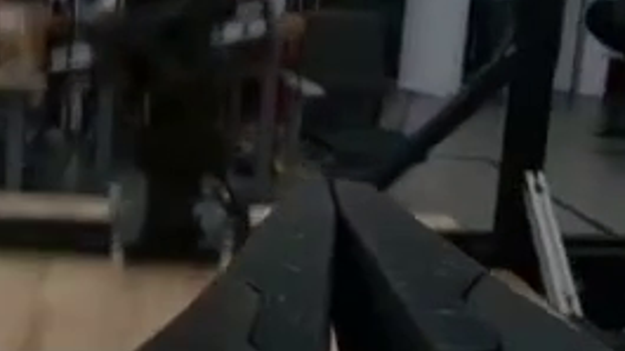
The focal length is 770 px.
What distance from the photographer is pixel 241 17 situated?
0.575m

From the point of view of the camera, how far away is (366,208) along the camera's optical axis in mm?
95

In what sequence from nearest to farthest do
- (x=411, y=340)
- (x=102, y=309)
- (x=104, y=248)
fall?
(x=411, y=340), (x=102, y=309), (x=104, y=248)

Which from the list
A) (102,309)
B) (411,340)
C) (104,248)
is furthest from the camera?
(104,248)

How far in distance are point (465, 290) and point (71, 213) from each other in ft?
2.743

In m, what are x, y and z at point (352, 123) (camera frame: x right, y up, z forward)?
(0.185, 0.251, 3.620)

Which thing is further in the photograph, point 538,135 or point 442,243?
point 538,135

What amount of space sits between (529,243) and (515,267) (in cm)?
3.4

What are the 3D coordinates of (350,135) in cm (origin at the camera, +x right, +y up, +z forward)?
(17.3, 19.6, 362.5)

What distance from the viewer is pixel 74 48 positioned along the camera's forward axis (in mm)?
557

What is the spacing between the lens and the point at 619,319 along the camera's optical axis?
0.874 m

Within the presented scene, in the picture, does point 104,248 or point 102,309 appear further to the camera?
point 104,248

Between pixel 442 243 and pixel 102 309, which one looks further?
pixel 102 309

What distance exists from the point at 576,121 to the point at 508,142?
4.865 metres

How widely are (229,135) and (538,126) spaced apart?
1.050 feet

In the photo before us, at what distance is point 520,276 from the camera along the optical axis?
83.0 cm

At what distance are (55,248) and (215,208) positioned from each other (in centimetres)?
16.4

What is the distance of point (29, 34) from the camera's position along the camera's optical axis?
2.811 metres

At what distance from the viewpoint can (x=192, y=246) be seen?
77.6cm

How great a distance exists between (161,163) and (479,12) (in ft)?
14.922

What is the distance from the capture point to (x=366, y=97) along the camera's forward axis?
3.611 meters

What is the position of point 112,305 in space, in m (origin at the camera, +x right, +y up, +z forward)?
(-0.173, -0.110, 0.663)

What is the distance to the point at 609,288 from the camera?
867 millimetres
